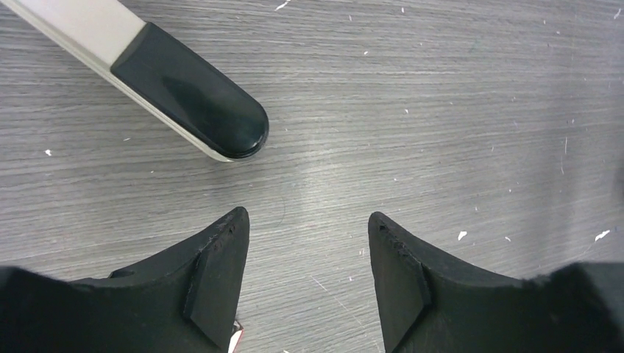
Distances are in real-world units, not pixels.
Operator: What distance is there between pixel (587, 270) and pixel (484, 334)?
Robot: Just about 2.6 centimeters.
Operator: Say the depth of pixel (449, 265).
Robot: It's about 8.2 centimeters away.
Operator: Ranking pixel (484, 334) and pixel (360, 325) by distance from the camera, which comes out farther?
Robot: Pixel (360, 325), it's more distant.
